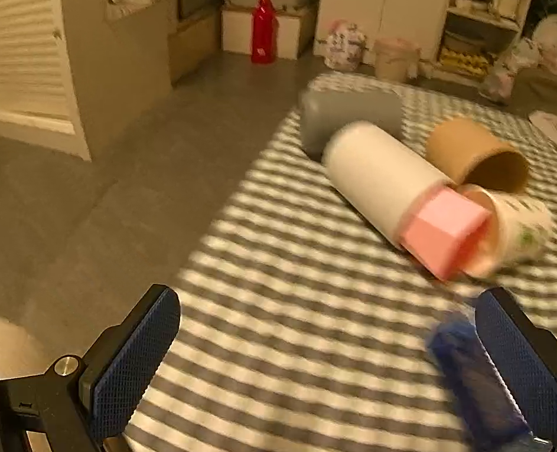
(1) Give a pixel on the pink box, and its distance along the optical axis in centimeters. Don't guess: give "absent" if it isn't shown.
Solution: <443, 233>, 23 cm
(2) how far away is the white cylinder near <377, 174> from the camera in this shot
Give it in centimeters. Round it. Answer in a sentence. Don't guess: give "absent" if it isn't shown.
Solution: The depth is 27 cm.
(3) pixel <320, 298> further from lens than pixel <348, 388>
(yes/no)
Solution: Yes
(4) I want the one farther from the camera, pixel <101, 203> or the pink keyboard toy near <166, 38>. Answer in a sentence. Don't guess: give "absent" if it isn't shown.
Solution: absent
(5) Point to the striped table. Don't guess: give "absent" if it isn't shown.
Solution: <310, 349>
